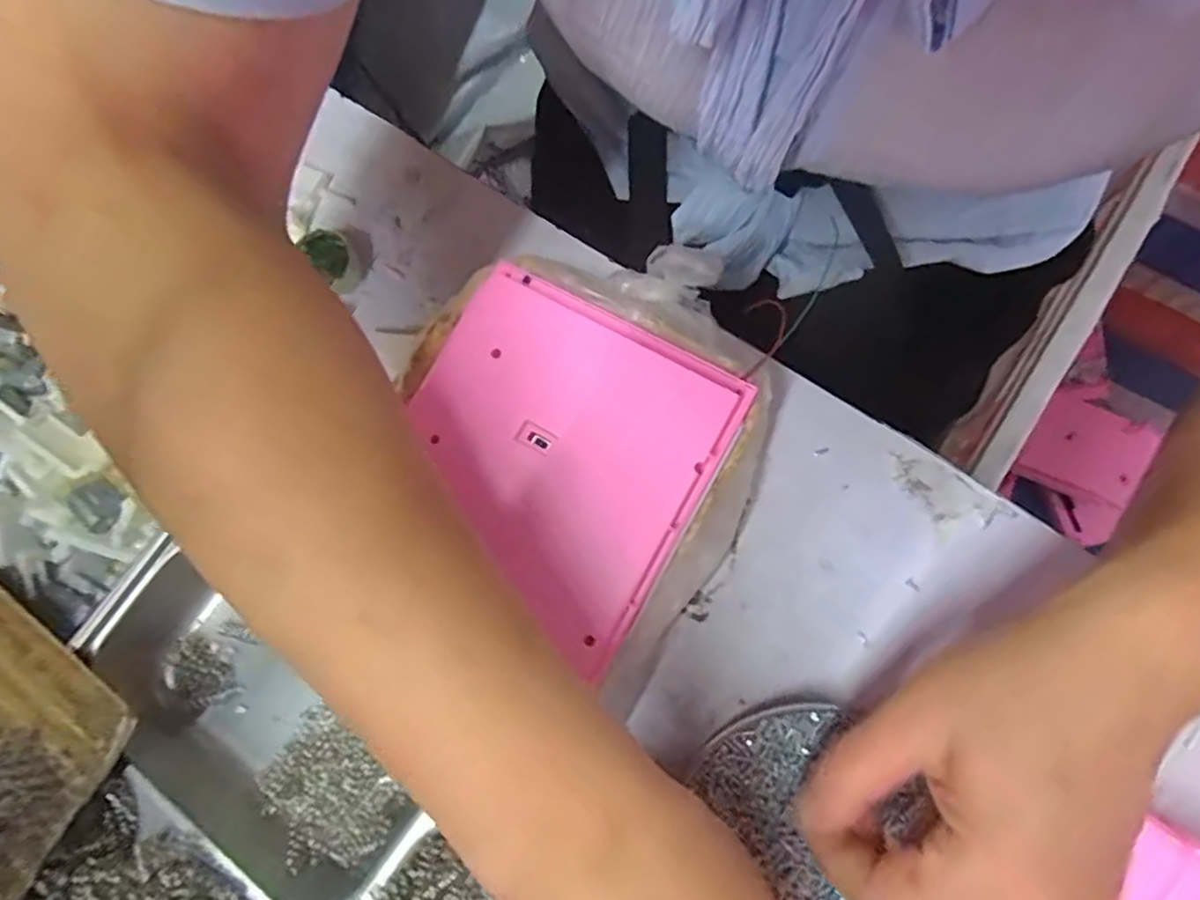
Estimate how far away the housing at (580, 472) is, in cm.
28.4
